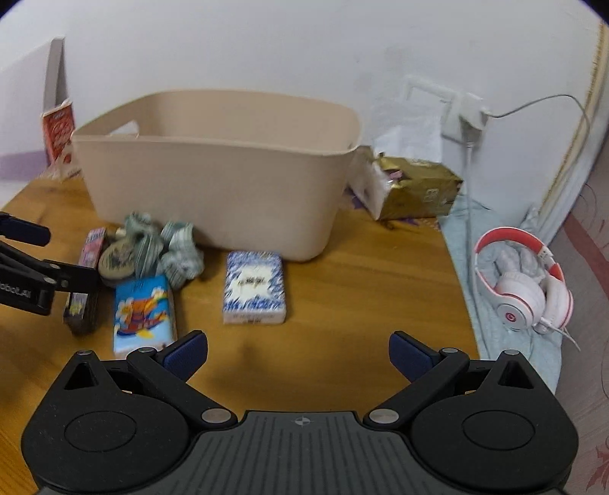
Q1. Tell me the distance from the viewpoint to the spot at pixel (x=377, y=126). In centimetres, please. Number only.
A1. 33.2

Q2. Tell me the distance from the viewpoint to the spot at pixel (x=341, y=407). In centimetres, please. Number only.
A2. 18.1

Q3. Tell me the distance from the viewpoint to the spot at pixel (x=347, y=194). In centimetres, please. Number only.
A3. 38.9

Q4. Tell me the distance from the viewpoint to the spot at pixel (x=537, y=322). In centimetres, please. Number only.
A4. 30.6

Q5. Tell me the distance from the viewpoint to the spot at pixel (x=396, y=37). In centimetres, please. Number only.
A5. 33.5

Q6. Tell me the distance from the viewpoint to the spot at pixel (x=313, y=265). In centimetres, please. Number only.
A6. 27.8

